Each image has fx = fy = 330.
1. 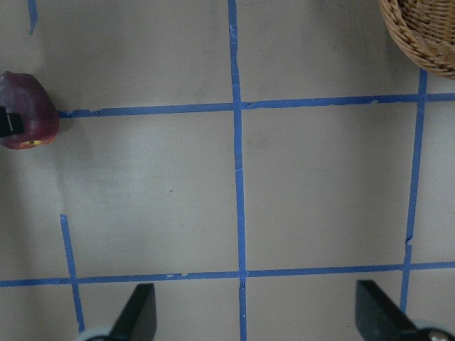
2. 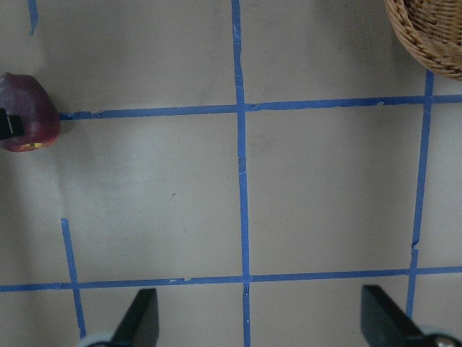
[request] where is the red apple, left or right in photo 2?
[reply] left
